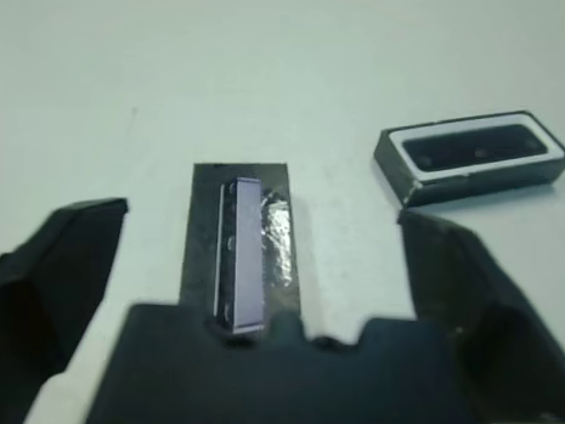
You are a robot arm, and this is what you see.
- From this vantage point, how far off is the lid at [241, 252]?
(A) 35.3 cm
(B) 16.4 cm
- (B) 16.4 cm
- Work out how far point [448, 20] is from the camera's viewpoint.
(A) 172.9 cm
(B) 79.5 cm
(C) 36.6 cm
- (C) 36.6 cm
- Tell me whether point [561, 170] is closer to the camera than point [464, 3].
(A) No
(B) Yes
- (B) Yes
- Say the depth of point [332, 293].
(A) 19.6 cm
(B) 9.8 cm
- (A) 19.6 cm
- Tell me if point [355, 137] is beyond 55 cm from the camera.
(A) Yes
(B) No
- (B) No
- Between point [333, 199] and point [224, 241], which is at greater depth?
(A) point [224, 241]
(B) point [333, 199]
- (B) point [333, 199]
